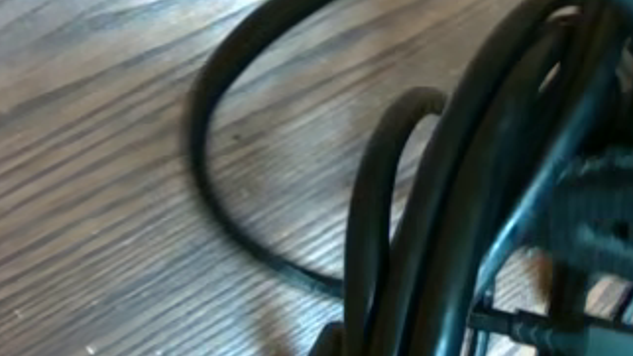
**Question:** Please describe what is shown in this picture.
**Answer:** The picture shows a blurry close-up of several thick black cables or tubes above a brownish-grey surface with a wood-grain pattern, with dark parts at the right edge.

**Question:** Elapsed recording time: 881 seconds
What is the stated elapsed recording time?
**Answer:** 881 seconds

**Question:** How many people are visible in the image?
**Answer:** None are visible.

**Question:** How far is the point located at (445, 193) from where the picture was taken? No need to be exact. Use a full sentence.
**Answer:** The scene depth at the point located at (445, 193) is 8 cm.

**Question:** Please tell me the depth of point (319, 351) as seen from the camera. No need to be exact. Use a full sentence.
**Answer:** In camera coordinates, point (319, 351) has a depth of 9 cm.

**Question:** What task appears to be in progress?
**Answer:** No particular task can be determined from this view.

